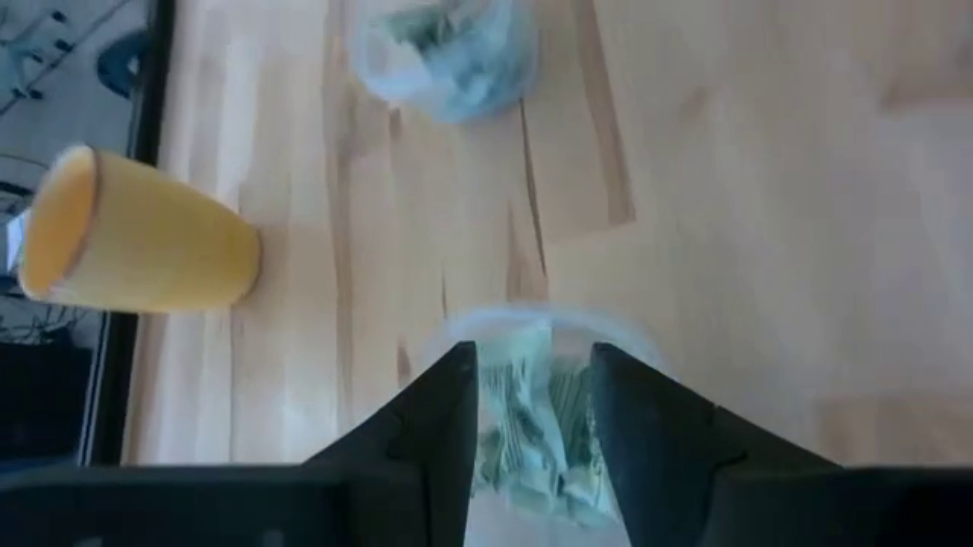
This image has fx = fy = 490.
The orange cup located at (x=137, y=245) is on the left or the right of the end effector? left
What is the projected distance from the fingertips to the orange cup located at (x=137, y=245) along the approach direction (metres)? about 0.150 m
